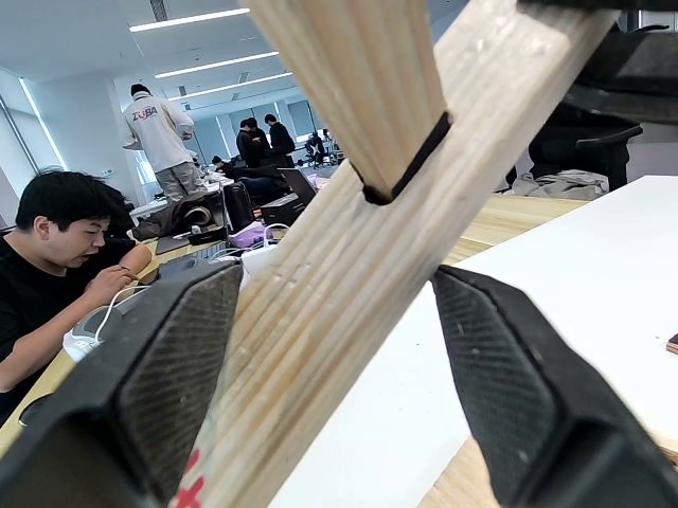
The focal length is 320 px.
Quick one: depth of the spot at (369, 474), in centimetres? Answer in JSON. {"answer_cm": 28}
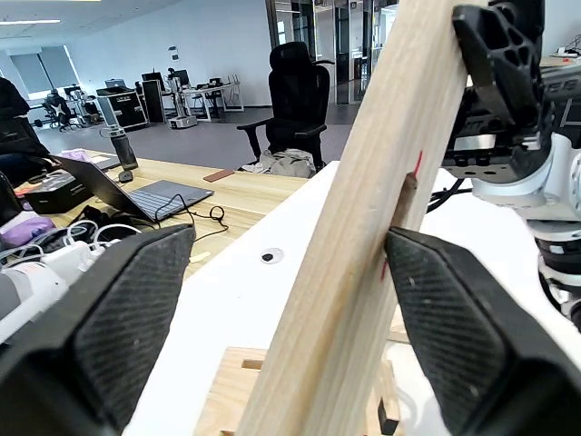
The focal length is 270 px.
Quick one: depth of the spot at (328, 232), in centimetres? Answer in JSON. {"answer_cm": 9}
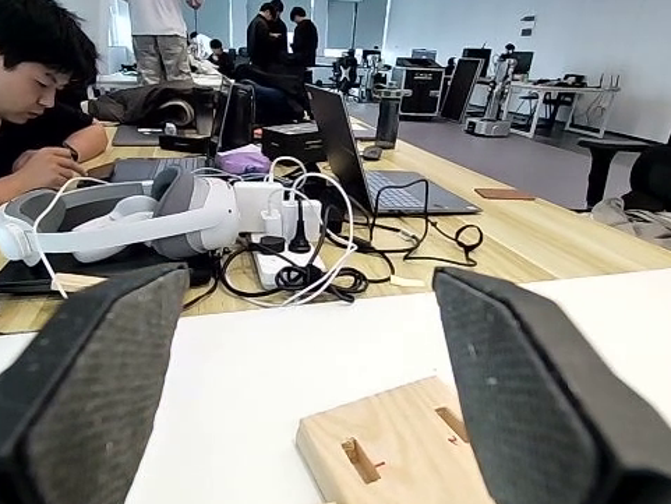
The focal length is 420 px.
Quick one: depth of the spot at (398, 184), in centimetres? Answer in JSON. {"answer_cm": 106}
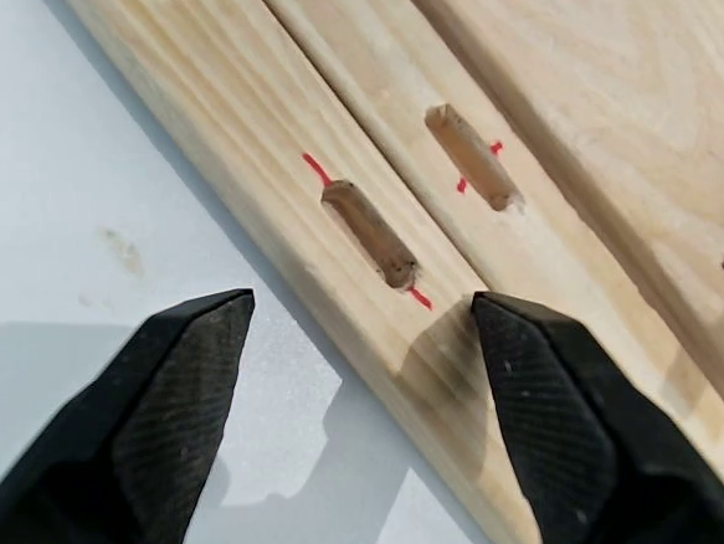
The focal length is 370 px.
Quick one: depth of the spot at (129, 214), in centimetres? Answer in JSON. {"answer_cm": 10}
